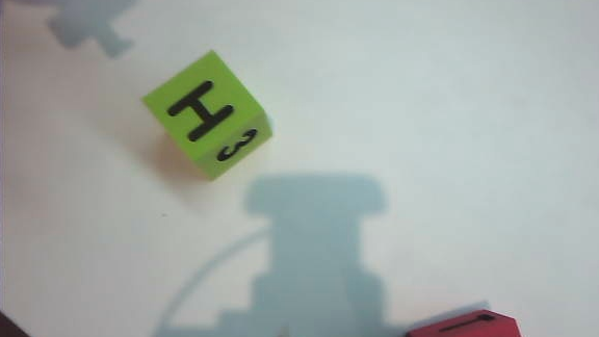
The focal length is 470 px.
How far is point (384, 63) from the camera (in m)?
0.337
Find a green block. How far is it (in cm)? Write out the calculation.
Location: (209, 113)
Opposite edges: (178, 73), (244, 156)
Span in the image = sqrt((244 - 178)**2 + (156 - 73)**2) = 106 px
True span ~ 6.5 cm
Depth = focal length * true span / span in the image = 470 * 6.5 / 106 = 28.8 cm
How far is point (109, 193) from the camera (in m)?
0.312
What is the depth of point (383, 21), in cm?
34.5
